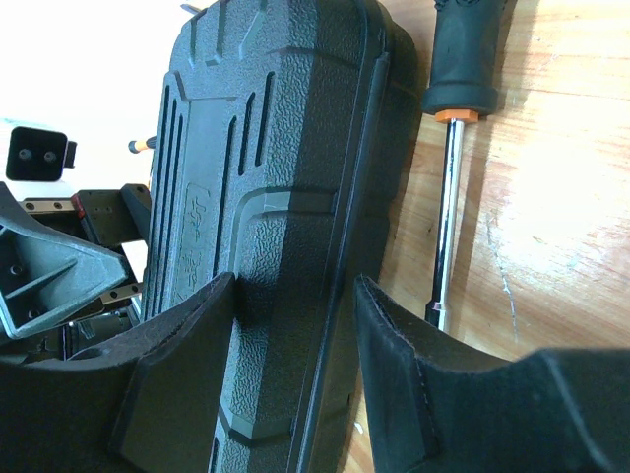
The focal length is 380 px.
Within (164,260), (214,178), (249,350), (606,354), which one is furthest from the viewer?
(164,260)

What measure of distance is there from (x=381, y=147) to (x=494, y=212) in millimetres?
47

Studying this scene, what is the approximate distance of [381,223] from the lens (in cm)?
15.6

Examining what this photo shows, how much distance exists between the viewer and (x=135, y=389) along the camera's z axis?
63 mm

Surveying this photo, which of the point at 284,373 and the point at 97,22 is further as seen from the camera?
the point at 97,22

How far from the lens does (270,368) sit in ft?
0.453

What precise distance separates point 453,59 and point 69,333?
486mm

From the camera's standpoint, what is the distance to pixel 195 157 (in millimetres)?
175

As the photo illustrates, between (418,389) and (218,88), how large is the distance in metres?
0.138

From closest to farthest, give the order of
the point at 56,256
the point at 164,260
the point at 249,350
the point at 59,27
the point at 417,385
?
the point at 417,385, the point at 249,350, the point at 164,260, the point at 56,256, the point at 59,27

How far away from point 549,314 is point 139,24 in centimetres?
56.8

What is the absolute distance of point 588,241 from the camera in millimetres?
113

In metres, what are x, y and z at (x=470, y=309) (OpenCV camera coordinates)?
(0.058, 0.028, 0.141)

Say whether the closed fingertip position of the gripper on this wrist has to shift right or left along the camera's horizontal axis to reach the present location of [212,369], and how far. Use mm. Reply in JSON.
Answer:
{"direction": "left", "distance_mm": 23}

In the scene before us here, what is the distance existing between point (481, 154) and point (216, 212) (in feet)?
0.342

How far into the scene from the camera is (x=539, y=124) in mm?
124

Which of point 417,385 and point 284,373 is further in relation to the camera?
point 284,373

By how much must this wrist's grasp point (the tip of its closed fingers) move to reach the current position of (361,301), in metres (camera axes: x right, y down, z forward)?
(0.023, 0.003, -0.020)

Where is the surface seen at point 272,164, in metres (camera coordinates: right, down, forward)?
(-0.013, -0.023, 0.128)

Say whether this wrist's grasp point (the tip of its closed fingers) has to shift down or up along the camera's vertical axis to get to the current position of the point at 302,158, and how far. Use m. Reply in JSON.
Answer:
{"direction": "up", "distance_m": 0.044}

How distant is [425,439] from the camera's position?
64mm

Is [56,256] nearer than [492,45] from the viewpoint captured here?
No

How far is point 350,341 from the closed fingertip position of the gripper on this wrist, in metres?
0.034

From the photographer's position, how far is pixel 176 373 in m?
0.082

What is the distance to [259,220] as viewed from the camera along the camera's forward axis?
13.1 cm

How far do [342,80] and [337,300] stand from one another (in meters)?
0.078

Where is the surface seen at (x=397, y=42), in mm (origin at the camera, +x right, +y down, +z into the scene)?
(30, -68, 136)
